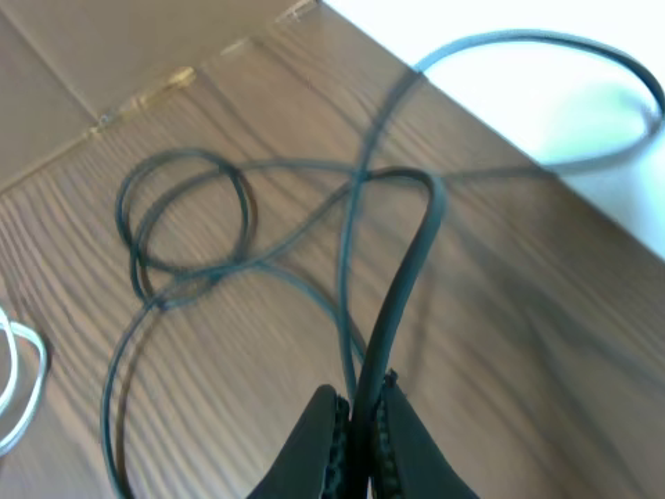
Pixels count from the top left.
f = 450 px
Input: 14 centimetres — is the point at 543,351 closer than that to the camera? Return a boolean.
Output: false
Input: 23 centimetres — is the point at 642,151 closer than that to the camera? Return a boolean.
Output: false
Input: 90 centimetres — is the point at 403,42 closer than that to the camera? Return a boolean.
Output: true
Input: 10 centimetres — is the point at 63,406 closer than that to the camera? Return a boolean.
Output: false
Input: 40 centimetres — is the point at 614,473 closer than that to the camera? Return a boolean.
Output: true
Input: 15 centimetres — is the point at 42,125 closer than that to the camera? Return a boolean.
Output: false
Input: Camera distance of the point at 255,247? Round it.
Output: 32 centimetres
